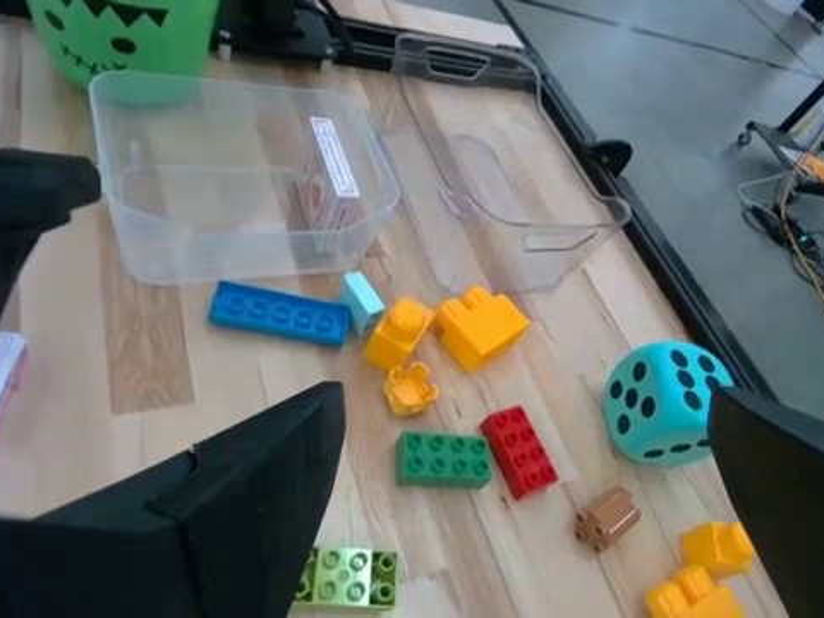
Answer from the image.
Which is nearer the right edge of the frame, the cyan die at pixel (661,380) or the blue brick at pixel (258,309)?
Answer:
the cyan die
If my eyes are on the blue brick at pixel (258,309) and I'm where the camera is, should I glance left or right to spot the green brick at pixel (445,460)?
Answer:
right
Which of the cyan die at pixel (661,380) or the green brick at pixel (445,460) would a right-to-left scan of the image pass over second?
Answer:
the green brick
